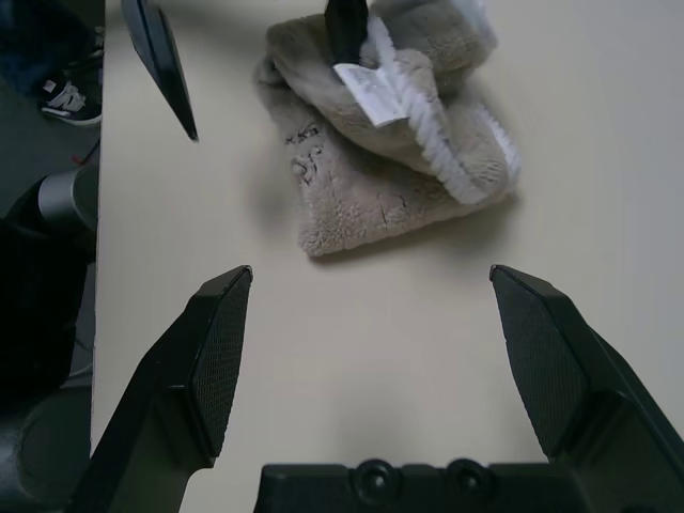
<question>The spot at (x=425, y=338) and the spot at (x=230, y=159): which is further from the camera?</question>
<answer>spot at (x=230, y=159)</answer>
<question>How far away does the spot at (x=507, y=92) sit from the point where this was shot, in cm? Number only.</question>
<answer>29.2</answer>
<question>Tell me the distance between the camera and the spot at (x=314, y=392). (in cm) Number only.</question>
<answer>23.8</answer>
